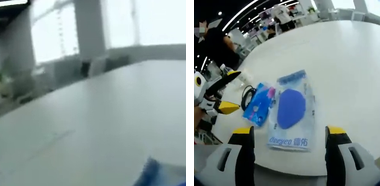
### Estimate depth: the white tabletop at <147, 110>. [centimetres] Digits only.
54.3

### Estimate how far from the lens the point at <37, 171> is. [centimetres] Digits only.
35.5

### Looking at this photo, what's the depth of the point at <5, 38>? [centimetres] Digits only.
550.6

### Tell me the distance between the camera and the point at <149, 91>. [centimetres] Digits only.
75.3

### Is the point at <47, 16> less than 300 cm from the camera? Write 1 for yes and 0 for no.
0

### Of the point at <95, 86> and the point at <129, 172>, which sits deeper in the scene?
point at <95, 86>

